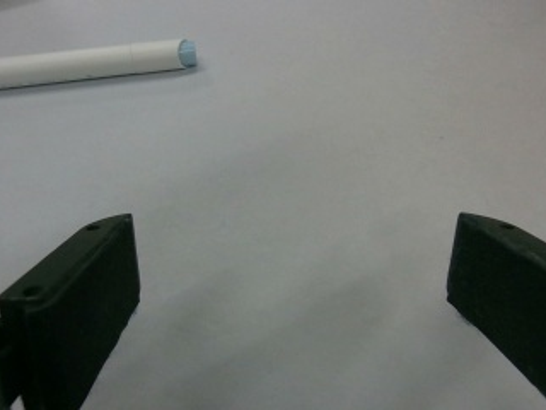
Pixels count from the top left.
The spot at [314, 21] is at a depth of 19.6 cm.
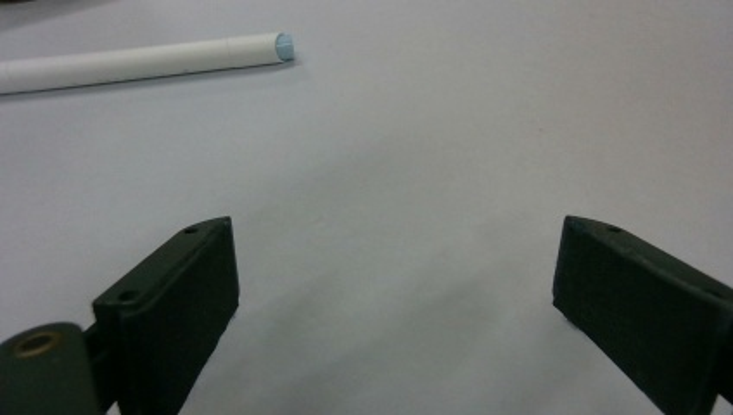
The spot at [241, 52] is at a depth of 16.2 cm.
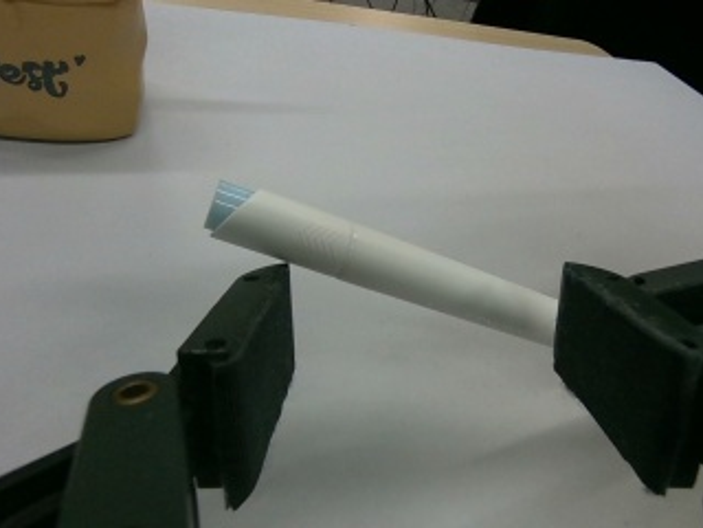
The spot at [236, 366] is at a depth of 6.7 cm.
